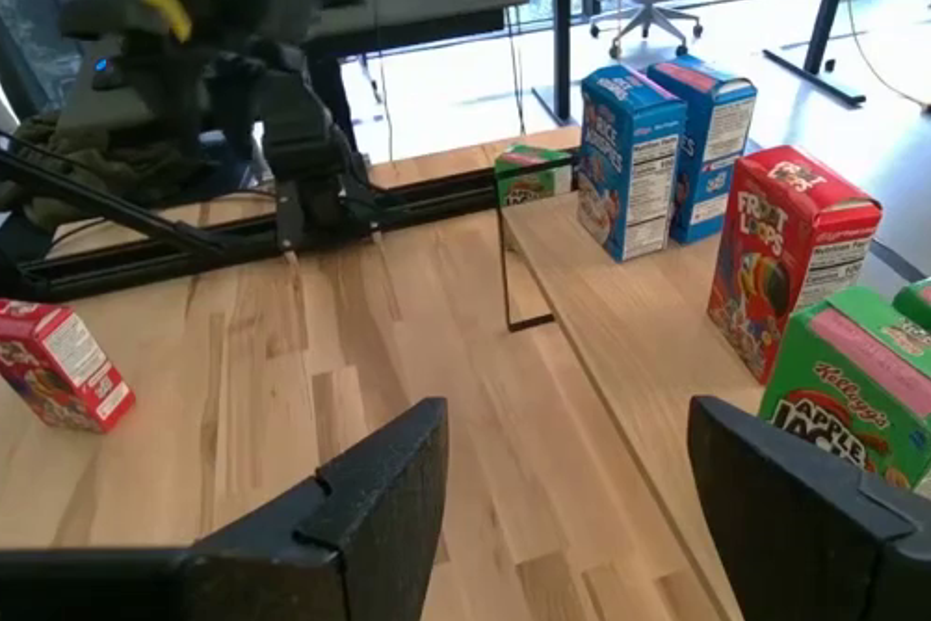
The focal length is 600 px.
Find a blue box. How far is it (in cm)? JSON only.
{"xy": [632, 121], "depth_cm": 38.9}
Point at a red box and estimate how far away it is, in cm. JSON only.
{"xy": [801, 216], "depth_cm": 30.2}
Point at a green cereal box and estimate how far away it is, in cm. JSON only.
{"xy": [876, 393], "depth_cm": 21.9}
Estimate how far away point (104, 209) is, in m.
0.649
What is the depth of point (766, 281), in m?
0.340
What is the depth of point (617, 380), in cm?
38.2
